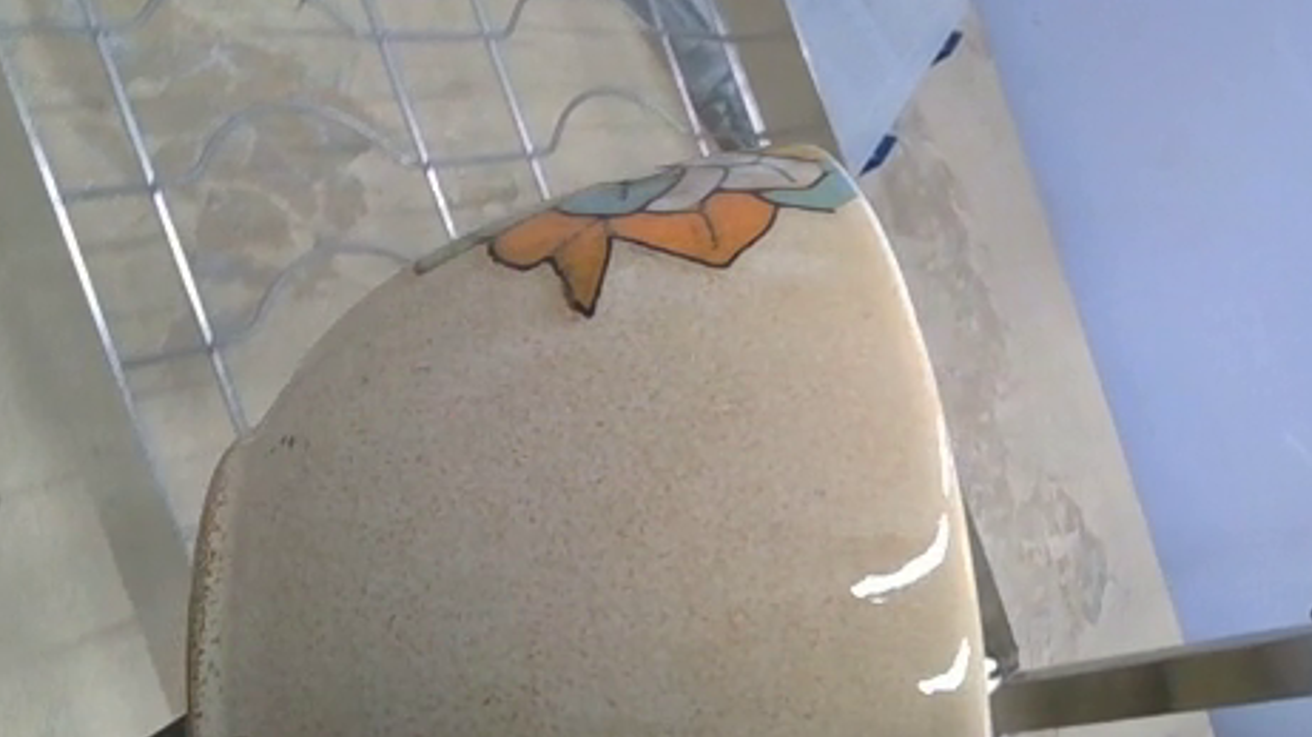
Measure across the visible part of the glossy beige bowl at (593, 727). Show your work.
True size ≈ 6.2 cm
Edge pixels: (192, 686), (976, 642)
Size in the image = √((976 − 192)² + (686 − 642)²) = 785 px
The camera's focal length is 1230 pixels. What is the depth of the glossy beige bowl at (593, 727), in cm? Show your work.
Distance = focal length × true size ÷ size in the image = 1230 × 6.2 ÷ 785 = 9.7 cm
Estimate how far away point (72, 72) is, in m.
0.319
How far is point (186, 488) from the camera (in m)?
0.314
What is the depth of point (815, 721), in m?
0.087
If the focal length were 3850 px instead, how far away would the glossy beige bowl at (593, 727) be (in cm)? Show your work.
Distance = focal length × true size ÷ size in the image = 3850 × 6.2 ÷ 785 = 30.4 cm
